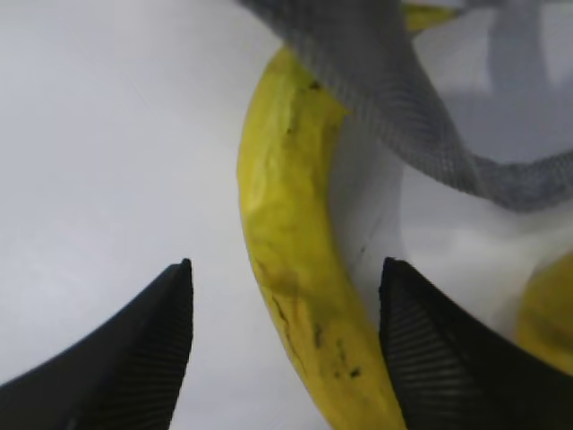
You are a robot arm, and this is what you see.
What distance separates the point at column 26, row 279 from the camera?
~19.3 cm

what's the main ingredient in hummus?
Chickpeas

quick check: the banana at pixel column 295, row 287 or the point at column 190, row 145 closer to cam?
the banana at pixel column 295, row 287

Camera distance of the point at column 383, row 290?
~11.4 cm

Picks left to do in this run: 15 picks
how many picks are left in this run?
There are 15 picks left.

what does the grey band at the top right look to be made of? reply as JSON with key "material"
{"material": "woven fabric"}

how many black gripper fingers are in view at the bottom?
There are two black gripper fingers in view.

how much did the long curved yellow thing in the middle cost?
I can't tell its price from a photo.

